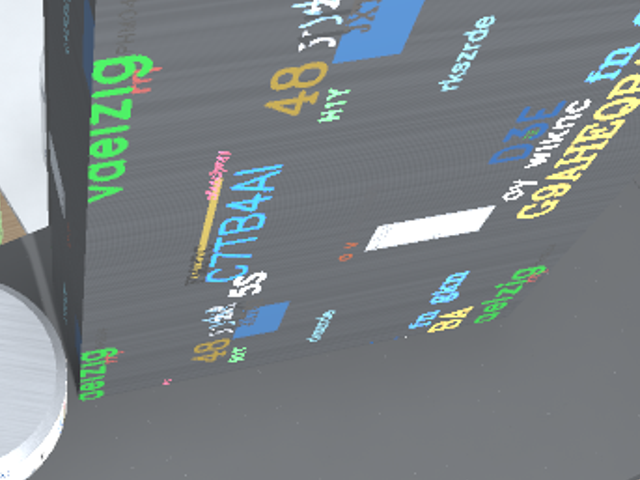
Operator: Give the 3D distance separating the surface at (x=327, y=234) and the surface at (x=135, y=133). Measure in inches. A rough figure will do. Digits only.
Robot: 4
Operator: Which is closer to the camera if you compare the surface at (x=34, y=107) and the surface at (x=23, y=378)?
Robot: surface at (x=23, y=378)
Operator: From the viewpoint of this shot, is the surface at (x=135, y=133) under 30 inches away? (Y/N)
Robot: Y.
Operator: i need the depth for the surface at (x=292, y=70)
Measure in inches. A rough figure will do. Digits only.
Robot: 11
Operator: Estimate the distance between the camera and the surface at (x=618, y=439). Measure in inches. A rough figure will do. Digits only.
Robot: 19
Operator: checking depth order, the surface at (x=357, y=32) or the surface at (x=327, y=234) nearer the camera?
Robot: surface at (x=357, y=32)
